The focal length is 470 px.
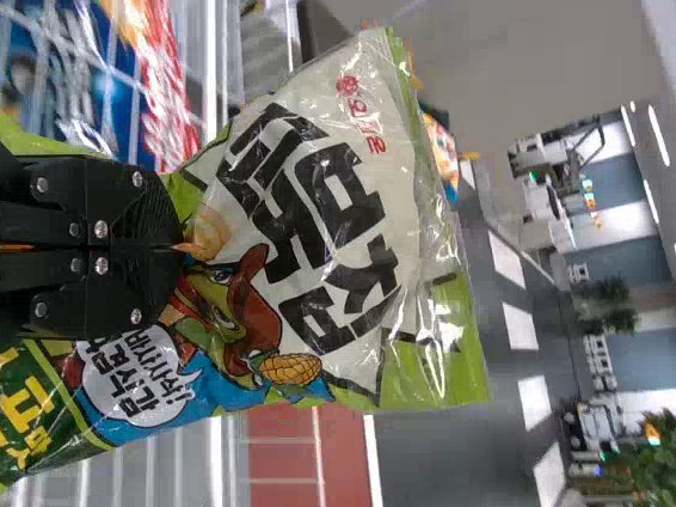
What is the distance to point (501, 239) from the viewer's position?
6.230 metres

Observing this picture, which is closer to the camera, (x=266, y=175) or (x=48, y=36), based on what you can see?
(x=266, y=175)

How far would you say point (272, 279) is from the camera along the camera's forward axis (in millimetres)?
163

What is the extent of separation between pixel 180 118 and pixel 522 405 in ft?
18.207

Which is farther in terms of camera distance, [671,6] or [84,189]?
[671,6]

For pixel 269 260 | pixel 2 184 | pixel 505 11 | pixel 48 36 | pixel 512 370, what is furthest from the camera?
pixel 512 370

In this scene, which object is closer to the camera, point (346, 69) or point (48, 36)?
point (346, 69)

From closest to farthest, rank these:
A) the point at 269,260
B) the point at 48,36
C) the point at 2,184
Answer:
the point at 2,184 → the point at 269,260 → the point at 48,36

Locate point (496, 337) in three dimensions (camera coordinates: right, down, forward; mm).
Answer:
(1681, 897, 5005)

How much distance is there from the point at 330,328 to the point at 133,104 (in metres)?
0.327

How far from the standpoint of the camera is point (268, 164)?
162 mm

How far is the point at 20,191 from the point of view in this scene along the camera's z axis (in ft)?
0.362

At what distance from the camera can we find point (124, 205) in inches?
5.56

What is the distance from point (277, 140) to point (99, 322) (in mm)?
80

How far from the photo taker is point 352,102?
0.169 metres

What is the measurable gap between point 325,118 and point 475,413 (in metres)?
4.228

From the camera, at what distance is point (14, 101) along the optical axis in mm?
379

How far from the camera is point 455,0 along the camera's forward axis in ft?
4.451

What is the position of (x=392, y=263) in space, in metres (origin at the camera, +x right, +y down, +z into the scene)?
(0.019, 0.004, 0.165)

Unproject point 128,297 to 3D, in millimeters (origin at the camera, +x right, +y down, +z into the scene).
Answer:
(-63, 13, 142)

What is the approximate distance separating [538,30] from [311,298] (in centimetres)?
158.0

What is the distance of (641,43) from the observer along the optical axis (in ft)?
4.818

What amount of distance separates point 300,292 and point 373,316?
0.090 ft
